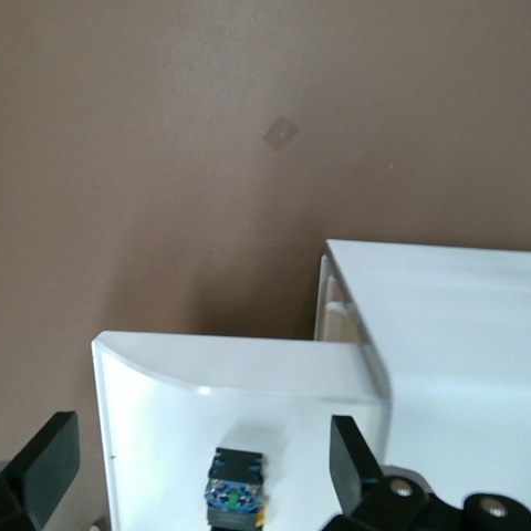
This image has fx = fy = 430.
Determine if the end effector, advanced 0.06m along its pointing direction, would still be short of the button. Return a boolean.
True

Aligning with the button. Lateral correction? Vertical correction? No need to be exact.
0.01m right and 0.09m down

